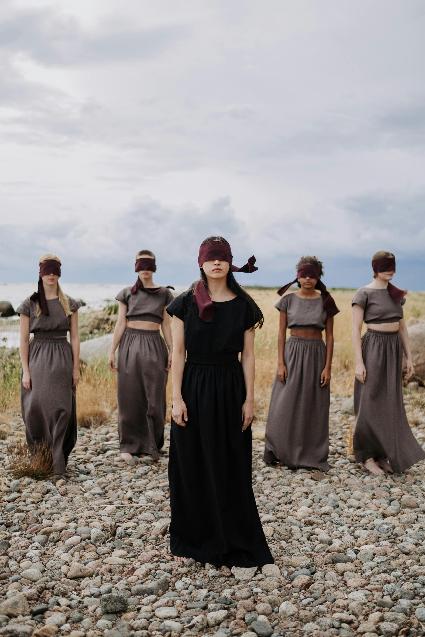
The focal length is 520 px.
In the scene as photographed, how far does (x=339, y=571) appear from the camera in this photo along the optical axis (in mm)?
3819

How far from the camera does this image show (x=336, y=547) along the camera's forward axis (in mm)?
4151

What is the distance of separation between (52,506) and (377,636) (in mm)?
3056

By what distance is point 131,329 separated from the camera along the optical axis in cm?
629

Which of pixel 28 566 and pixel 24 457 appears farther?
pixel 24 457

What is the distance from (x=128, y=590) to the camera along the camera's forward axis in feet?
11.6

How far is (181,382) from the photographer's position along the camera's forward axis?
12.3ft

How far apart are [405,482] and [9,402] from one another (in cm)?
617

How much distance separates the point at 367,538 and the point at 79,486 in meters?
2.84

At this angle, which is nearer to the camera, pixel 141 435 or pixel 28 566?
pixel 28 566

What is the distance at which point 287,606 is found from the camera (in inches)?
132

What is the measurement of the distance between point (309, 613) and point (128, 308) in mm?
3940

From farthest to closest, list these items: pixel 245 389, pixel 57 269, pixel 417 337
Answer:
pixel 417 337 > pixel 57 269 > pixel 245 389

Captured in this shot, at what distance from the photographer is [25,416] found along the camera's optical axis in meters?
5.58

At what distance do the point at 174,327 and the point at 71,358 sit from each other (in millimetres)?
2316

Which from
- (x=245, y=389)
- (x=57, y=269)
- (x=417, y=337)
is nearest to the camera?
(x=245, y=389)

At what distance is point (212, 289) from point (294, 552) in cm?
216

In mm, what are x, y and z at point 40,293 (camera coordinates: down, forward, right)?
(-256, 5442, -1788)

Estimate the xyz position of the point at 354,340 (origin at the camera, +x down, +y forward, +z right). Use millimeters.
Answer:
(243, 5702, 1548)

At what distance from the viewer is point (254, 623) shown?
10.4 feet

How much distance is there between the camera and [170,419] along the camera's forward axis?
6.10 m

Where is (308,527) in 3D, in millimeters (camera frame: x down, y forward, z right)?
(1808, 4534, 832)

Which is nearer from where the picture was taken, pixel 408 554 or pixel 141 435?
pixel 408 554
